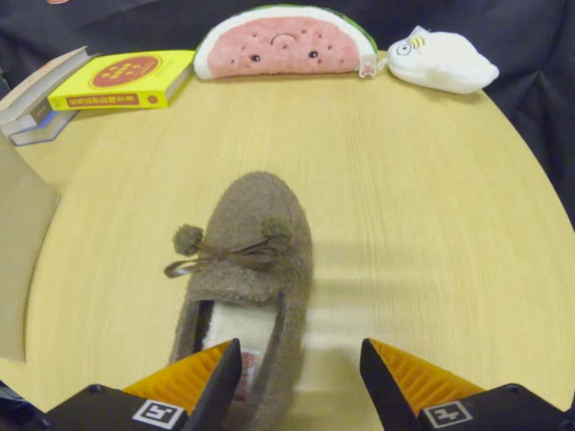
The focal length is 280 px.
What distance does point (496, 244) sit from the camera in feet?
0.79

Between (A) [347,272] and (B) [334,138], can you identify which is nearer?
(A) [347,272]

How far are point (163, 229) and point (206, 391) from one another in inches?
7.95

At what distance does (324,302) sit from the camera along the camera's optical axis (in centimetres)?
21.1

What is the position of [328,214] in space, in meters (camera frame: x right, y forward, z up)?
(0.038, 0.264, 0.001)

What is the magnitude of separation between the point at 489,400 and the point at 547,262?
0.30 metres

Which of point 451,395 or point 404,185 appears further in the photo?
point 404,185

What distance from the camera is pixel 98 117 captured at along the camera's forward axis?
39.4 centimetres

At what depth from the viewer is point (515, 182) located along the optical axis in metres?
0.30

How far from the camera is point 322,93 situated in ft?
1.35

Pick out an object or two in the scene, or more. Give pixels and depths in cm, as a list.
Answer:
- table (443, 232): 25.1 cm

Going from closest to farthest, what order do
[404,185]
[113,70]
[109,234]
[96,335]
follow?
[96,335], [109,234], [404,185], [113,70]

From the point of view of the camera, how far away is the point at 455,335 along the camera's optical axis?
186 millimetres

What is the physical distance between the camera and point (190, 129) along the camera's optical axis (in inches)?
13.88

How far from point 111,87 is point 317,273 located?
0.46 metres

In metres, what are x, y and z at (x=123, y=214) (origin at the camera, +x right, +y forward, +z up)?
(-0.179, 0.267, 0.002)

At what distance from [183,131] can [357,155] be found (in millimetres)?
233

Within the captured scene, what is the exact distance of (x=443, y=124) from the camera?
14.52 inches
